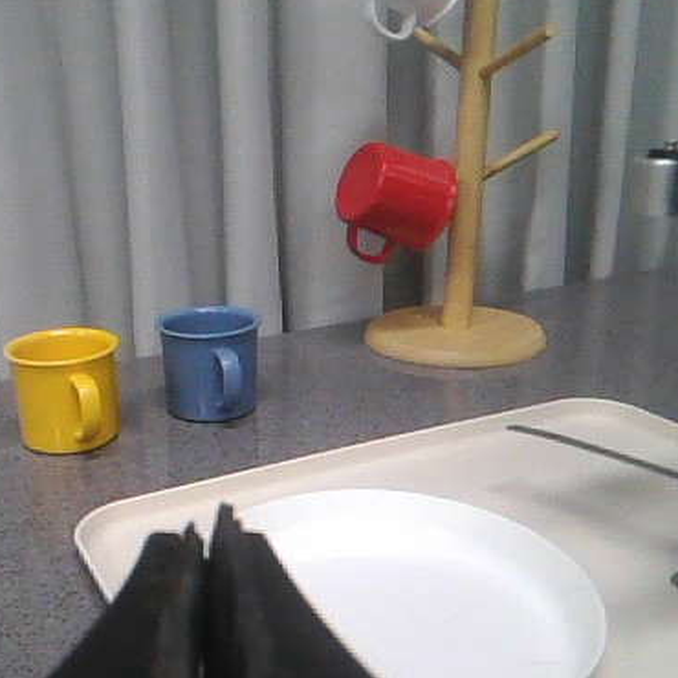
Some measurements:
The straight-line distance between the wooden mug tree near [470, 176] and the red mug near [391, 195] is nine centimetres.
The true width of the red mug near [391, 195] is nine centimetres.
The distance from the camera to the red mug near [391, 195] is sixty-nine centimetres.
